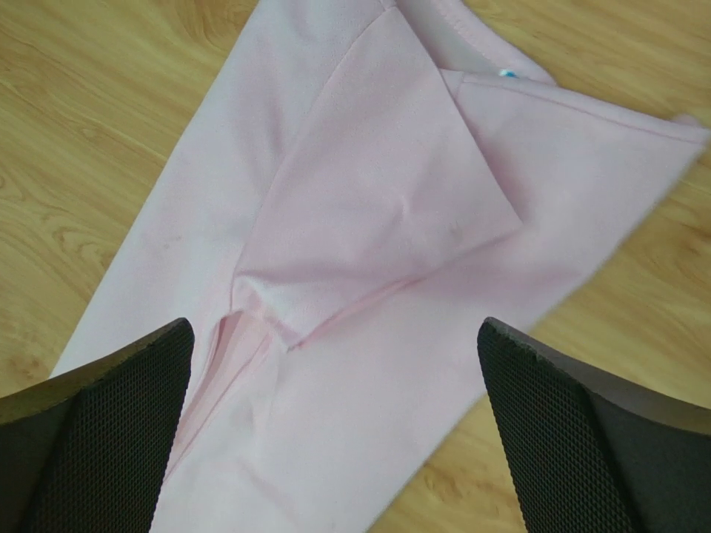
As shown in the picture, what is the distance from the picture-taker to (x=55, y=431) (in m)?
0.07

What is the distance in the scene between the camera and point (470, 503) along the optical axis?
0.930ft

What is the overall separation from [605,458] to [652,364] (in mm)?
215

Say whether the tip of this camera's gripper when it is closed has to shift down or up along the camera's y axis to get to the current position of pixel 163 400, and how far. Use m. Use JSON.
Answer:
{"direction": "down", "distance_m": 0.017}

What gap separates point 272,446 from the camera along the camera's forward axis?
300 millimetres

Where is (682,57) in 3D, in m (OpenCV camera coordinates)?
(0.159, -0.102, 0.235)

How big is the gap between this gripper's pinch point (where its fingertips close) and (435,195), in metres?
0.14

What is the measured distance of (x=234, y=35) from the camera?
0.27 meters

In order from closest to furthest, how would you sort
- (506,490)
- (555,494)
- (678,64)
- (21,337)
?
(555,494) < (678,64) < (506,490) < (21,337)

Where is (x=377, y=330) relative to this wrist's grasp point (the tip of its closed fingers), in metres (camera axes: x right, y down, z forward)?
(0.018, 0.020, 0.129)

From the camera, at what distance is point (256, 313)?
0.29 m

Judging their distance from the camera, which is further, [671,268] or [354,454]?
[354,454]

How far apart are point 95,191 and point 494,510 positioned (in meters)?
0.31

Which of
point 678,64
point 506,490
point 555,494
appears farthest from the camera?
point 506,490

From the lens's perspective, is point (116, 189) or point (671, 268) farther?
point (116, 189)

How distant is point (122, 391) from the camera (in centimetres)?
9.7

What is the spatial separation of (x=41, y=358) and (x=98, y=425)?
28.8 cm

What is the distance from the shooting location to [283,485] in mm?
302

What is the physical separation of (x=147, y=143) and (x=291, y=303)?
13.2 centimetres

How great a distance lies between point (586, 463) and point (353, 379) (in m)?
0.21

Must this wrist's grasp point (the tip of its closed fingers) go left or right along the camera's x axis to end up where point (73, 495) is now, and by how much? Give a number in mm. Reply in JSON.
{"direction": "left", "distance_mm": 43}

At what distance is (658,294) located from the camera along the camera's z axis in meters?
0.25

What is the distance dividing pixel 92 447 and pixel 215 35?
251mm

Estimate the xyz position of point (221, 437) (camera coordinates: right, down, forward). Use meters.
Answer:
(-0.087, 0.110, 0.305)

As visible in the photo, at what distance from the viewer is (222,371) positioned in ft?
0.98

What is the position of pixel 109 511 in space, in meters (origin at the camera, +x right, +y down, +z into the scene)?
(-0.049, 0.048, 0.092)

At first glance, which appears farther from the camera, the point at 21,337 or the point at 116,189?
the point at 21,337
